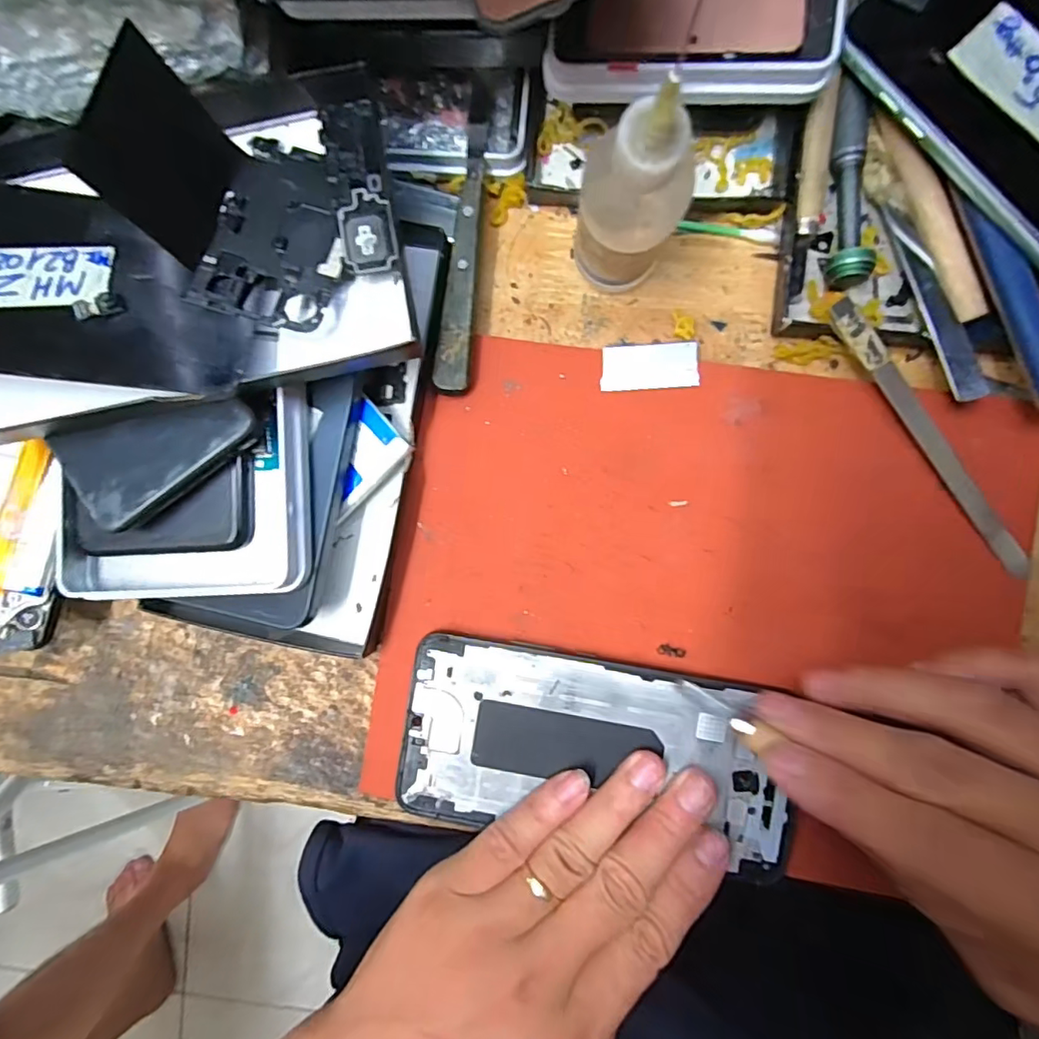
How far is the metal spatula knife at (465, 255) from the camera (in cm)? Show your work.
Edge pixels: (475, 76), (451, 395)
True size parallel to the image plane: about 13.3 cm
Size in the image = sqrt((475 - 451)^2 + (395 - 76)^2) = 320 px
Focal length: about 540 px
Depth = focal length * true size / size in the image = 540 * 13.3 / 320 = 22.4 cm
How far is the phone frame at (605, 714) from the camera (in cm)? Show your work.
Edge pixels: (401, 741), (789, 806)
True size parallel to the image plane: about 16.1 cm
Size in the image = sqrt((789 - 401)^2 + (806 - 741)^2) = 393 px
Depth = focal length * true size / size in the image = 540 * 16.1 / 393 = 22.1 cm
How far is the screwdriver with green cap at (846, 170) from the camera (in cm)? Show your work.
Edge pixels: (856, 83), (843, 291)
True size parallel to the image plane: about 8.1 cm
Size in the image = sqrt((856 - 843)^2 + (291 - 83)^2) = 208 px
Depth = focal length * true size / size in the image = 540 * 8.1 / 208 = 21.0 cm
